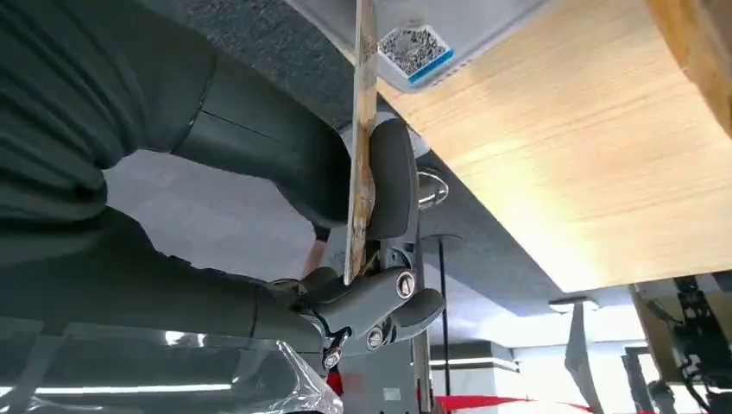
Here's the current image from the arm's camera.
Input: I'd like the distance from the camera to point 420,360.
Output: 132 cm.
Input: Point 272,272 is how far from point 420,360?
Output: 174 cm.
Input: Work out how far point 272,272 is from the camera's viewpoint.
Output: 281 cm.
